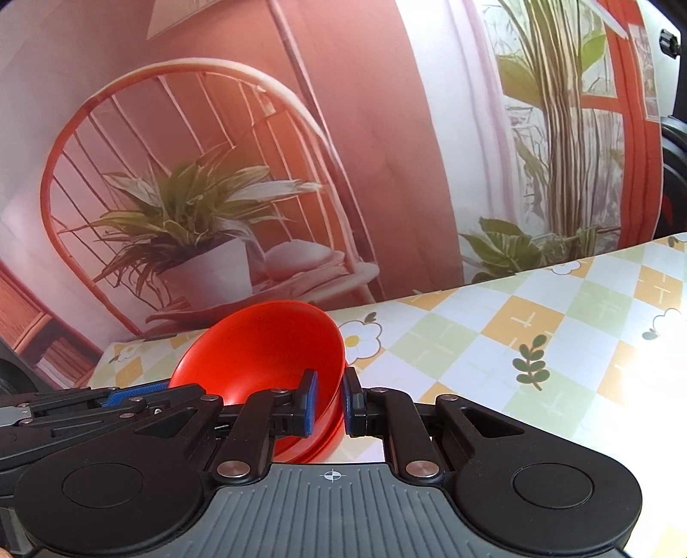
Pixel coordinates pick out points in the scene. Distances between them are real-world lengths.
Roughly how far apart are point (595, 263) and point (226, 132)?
40.7 centimetres

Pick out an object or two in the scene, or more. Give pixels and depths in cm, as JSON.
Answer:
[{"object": "bowl", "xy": [266, 344], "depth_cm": 20.1}]

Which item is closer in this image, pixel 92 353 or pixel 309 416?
pixel 309 416

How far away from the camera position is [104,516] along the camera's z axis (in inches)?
1.39

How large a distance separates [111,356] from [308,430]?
526mm

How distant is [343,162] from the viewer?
1.079ft

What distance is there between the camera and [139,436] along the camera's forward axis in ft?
0.20

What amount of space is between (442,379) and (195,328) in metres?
0.39

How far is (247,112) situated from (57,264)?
14.63 inches

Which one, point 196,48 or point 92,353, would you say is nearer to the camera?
point 196,48

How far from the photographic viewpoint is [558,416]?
170 mm

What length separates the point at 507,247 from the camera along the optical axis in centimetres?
38.6

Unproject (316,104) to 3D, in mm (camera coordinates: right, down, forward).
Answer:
(-13, -195, 278)

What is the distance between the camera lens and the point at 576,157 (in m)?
0.30

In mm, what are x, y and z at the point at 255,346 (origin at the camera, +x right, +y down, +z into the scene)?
(-48, 30, 202)

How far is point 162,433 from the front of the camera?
2.82 inches

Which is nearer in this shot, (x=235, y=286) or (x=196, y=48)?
(x=196, y=48)

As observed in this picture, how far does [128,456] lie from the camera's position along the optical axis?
0.05m
